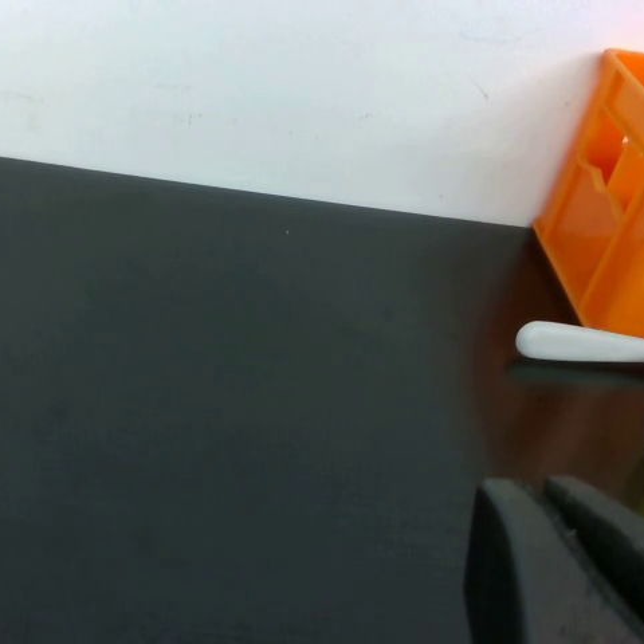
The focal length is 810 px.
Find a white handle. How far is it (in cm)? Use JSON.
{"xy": [544, 341], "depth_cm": 45.2}
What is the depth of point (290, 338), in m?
0.443
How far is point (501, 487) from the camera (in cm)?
10.6
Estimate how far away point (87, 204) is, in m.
0.521
